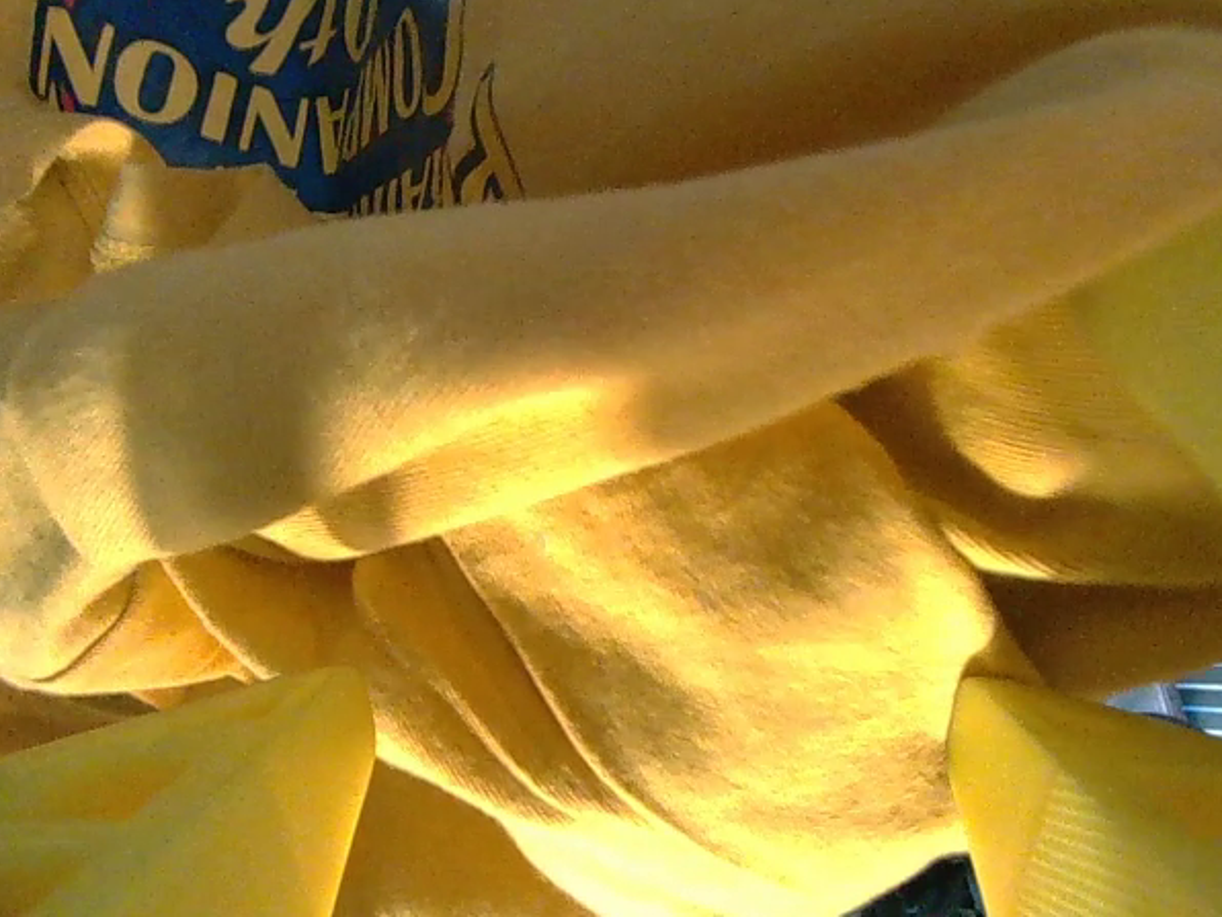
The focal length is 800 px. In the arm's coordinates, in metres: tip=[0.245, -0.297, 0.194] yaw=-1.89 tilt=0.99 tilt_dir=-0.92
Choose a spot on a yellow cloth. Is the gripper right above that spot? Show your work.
Yellow cloth: pixel (681, 716)
Spot straight below the gripper: (635, 714)
Offset right in the picture ~ 0.004 m
Offset up in the picture ~ -0.001 m
Picture right, in the arm's axes = (cos(yaw), sin(yaw)) = (cos(-1.89), sin(-1.89)) = (-0.314, -0.949)
Picture up, in the arm's axes = (-sin(yaw), cos(yaw)) = (0.949, -0.314)
Move = offset right * picture right + offset up * picture up = 0.004 * (-0.314, -0.949) + (-0.001) * (0.949, -0.314) = (-0.002, -0.003) m
New position = tip + move = (0.245, -0.297) + (-0.002, -0.003) = (0.243, -0.300) m
Length of the move = sqrt((-0.002)**2 + (-0.003)**2) = 0.004 m
Lined up (within 0.02 m)? 0.004 < 0.02, so yes
